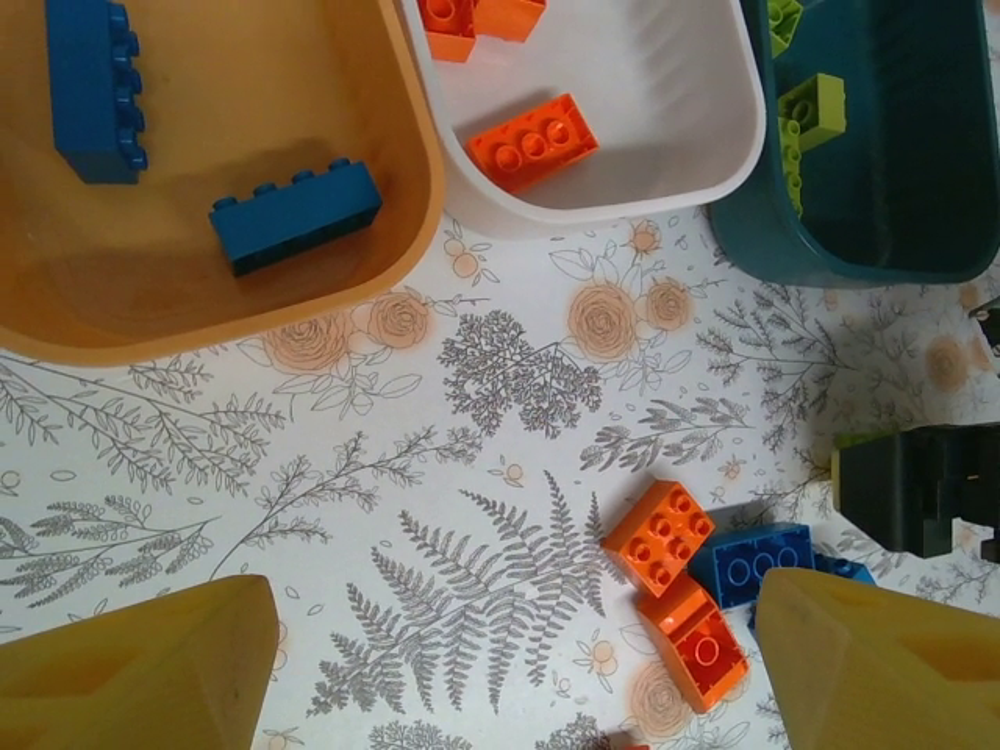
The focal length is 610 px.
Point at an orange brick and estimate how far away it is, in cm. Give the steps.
Pixel: (664, 530)
Edges: (626, 574), (692, 499)
Size in the image = √((692 − 626)² + (574 − 499)²) = 100 px
True size ≈ 4.9 cm
Distance from the camera = focal length × true size ÷ size in the image = 610 × 4.9 ÷ 100 = 29.9 cm
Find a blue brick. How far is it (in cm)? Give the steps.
Pixel: (275, 225)
Edges: (222, 240), (373, 182)
Size in the image = √((373 − 222)² + (240 − 182)²) = 162 px
True size ≈ 6.3 cm
Distance from the camera = focal length × true size ÷ size in the image = 610 × 6.3 ÷ 162 = 23.7 cm
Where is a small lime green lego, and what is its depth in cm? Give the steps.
Pixel: (817, 102)
Edges: (802, 82), (833, 137)
Size in the image = √((833 − 802)² + (137 − 82)²) = 63 px
True size ≈ 3.8 cm
Distance from the camera = focal length × true size ÷ size in the image = 610 × 3.8 ÷ 63 = 36.8 cm
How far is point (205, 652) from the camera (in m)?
0.074
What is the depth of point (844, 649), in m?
0.071
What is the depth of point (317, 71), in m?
0.275
